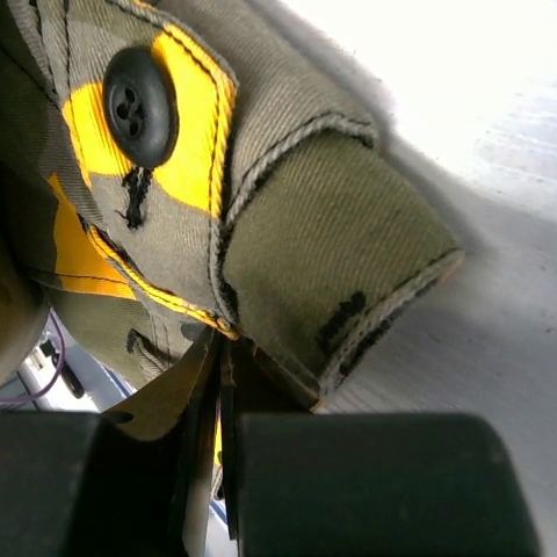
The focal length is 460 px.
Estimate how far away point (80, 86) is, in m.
0.080
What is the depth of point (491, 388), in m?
0.079
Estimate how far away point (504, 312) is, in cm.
7.0
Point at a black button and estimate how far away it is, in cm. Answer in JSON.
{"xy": [140, 109], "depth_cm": 7.0}
